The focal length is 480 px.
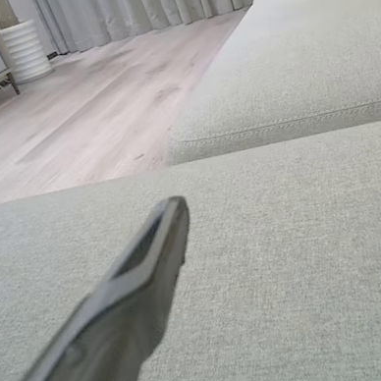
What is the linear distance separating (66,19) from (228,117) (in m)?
3.77

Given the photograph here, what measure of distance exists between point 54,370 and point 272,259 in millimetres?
213

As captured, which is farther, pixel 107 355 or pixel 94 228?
pixel 94 228

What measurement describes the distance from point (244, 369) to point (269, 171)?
0.640 feet

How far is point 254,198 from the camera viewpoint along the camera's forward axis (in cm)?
34.8

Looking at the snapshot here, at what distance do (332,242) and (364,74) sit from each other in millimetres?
386

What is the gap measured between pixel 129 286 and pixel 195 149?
551 mm

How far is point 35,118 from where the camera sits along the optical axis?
2.49 meters

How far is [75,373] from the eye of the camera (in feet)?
0.24

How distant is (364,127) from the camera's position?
0.43 m

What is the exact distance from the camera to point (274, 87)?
639 millimetres

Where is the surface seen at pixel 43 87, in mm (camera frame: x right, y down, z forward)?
(-879, -630, 3127)

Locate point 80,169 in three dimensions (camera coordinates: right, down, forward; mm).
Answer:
(-353, -71, 1671)

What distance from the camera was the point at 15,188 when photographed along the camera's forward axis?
1.72 meters

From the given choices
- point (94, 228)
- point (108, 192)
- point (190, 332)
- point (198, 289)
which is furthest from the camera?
point (108, 192)

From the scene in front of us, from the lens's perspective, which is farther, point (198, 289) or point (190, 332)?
point (198, 289)

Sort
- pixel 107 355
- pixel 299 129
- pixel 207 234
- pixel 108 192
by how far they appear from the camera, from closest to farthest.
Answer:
pixel 107 355
pixel 207 234
pixel 108 192
pixel 299 129

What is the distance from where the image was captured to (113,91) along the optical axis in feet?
8.30

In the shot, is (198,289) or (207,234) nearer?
(198,289)

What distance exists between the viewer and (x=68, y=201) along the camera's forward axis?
478 millimetres

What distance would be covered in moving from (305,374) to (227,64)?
0.68 metres

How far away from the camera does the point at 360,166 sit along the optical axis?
0.34 m

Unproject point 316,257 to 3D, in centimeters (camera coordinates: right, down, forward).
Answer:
(7.0, 3.8, 26.4)
